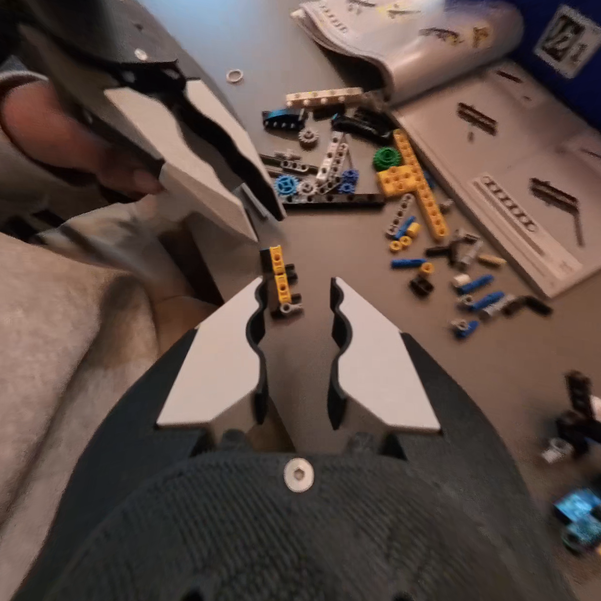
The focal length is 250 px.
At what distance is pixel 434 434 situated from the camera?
62 millimetres

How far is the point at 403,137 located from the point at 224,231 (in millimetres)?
169

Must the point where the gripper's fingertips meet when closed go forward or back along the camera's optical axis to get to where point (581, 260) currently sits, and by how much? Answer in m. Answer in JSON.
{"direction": "forward", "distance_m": 0.022}

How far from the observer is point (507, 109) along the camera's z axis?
0.212m

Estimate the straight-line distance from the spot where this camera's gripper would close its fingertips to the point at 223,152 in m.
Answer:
0.107

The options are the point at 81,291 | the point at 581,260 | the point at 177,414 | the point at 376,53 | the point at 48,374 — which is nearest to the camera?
the point at 177,414

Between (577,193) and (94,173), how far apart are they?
37.2 cm

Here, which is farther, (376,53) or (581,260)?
(376,53)

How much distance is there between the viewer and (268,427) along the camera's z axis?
0.172m

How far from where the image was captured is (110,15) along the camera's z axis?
0.441ft

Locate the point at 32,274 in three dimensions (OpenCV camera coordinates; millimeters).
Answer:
(-151, -15, 142)

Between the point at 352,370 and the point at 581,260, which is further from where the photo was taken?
the point at 581,260

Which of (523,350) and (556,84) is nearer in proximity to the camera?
(523,350)

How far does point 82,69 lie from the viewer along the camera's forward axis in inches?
4.74

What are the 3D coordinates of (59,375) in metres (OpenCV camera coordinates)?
(-0.128, 0.040, 0.134)

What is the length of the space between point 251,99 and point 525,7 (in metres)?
0.237

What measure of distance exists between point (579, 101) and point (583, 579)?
0.327 m

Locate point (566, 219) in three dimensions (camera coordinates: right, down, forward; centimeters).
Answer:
(19.4, -5.9, 18.4)

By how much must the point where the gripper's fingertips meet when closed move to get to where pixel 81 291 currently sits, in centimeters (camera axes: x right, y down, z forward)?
(-13.3, 0.9, 0.1)

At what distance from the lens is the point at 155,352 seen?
18.9 centimetres

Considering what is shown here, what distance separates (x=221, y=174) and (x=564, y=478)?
29.3 centimetres

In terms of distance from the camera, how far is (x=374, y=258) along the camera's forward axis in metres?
0.193

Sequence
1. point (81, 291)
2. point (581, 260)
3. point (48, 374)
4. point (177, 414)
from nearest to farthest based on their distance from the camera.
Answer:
point (177, 414)
point (48, 374)
point (81, 291)
point (581, 260)

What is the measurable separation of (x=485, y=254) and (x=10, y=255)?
30.0 cm

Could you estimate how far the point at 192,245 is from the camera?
26.9 centimetres

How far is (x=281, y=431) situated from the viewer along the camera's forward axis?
171 millimetres

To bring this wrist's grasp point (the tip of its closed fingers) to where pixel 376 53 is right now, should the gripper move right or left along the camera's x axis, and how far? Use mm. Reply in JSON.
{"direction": "right", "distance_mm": 63}
